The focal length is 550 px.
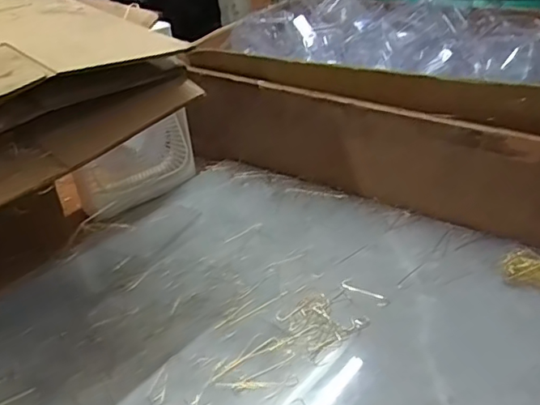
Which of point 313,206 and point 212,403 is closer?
point 212,403

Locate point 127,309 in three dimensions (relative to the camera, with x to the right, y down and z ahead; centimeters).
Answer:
(-16.5, 12.4, 64.8)

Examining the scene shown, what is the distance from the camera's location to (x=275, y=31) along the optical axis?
43.13 inches

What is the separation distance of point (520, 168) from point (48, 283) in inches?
23.77

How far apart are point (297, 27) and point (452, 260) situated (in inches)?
18.53

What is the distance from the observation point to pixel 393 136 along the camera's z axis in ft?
2.558

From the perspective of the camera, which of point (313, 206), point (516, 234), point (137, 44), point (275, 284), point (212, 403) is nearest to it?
point (212, 403)

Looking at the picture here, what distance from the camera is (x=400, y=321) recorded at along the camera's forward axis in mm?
592

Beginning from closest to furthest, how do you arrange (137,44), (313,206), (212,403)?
(212,403), (137,44), (313,206)

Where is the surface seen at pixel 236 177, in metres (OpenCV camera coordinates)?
(-0.055, -0.041, 0.921)

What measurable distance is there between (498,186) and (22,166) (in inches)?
21.73

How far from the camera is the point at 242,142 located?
957mm

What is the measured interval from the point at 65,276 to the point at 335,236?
35.8cm

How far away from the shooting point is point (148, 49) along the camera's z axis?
0.571 meters

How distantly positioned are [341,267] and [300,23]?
0.439m

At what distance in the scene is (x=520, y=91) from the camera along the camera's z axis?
68.3 centimetres

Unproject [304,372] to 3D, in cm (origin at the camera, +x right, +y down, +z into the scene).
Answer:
(3.5, 16.8, 54.2)

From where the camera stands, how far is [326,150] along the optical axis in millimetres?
874

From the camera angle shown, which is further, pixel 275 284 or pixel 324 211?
pixel 324 211

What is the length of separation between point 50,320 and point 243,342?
0.237m

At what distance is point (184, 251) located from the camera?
0.745m

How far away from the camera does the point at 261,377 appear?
54.2 cm

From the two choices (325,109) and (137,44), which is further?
(325,109)
